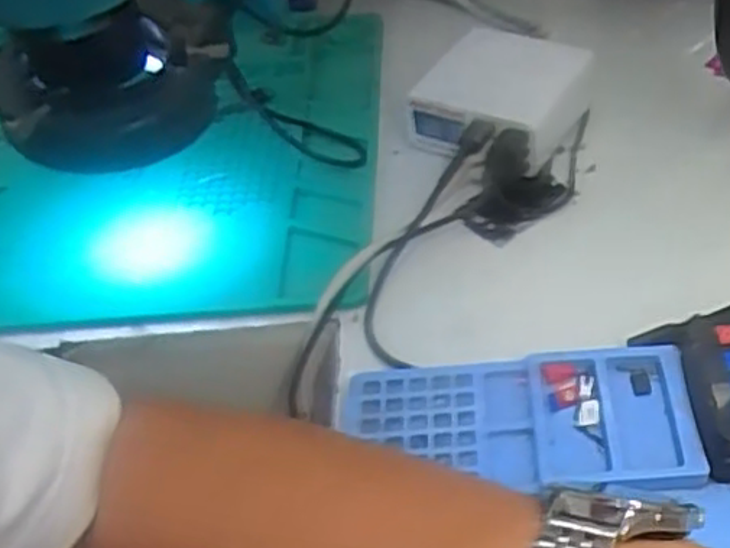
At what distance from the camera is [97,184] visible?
0.567m

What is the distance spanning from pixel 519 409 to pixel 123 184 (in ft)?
0.972

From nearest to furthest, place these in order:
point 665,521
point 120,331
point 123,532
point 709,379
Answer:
point 665,521 → point 123,532 → point 709,379 → point 120,331

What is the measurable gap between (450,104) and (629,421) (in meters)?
0.231

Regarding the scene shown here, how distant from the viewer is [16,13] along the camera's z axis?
39.1 centimetres

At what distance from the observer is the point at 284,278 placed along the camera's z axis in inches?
18.99

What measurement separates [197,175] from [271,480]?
296mm

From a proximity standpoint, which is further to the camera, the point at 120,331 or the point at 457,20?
the point at 457,20

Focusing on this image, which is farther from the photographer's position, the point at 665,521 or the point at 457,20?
the point at 457,20

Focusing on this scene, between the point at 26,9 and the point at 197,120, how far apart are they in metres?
0.081

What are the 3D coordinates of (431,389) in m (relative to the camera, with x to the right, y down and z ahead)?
(0.031, 0.053, 0.398)

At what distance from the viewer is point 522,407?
0.383 m

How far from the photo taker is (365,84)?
0.614 meters

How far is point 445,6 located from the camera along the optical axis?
699 millimetres

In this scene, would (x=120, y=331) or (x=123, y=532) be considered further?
(x=120, y=331)

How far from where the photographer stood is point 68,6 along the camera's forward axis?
38.8 cm

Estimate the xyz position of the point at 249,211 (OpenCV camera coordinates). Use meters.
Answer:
(-0.063, -0.035, 0.537)

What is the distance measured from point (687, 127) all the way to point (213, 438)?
372mm

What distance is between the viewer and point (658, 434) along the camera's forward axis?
36.8 cm

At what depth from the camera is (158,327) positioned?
1.561 ft

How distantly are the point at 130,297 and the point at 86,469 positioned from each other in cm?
20.3

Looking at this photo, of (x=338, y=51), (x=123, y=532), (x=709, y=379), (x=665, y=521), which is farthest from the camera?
(x=338, y=51)

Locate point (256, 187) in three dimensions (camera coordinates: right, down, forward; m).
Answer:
(-0.061, -0.050, 0.550)
